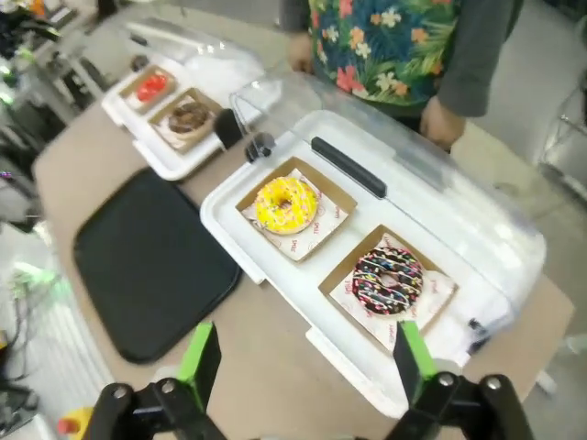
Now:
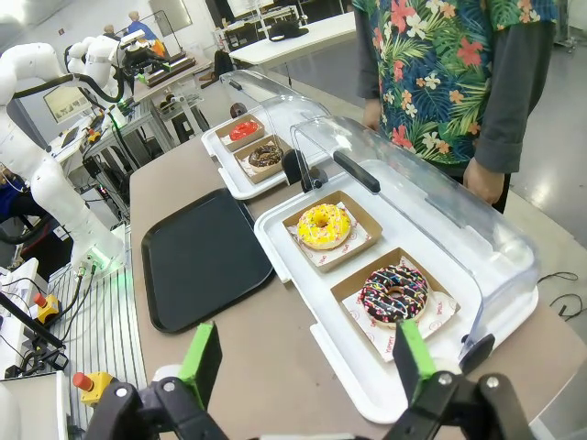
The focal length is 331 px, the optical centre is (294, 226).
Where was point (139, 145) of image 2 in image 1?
[33, 114]
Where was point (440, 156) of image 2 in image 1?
[396, 98]
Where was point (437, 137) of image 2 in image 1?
[394, 77]
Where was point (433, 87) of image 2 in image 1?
[391, 25]
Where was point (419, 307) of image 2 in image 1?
[418, 294]
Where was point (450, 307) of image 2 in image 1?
[447, 286]
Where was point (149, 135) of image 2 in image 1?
[40, 101]
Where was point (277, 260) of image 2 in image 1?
[242, 257]
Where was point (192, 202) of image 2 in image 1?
[113, 190]
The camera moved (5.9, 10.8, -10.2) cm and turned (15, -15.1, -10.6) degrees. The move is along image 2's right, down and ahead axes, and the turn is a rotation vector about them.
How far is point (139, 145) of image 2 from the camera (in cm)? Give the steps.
Match in image 1: (33, 114)
Lens distortion: too large to triangulate
Depth ≈ 228.2 cm
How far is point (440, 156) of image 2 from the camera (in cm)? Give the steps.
Match in image 1: (396, 98)
Lens distortion: too large to triangulate
Depth ≈ 62.8 cm
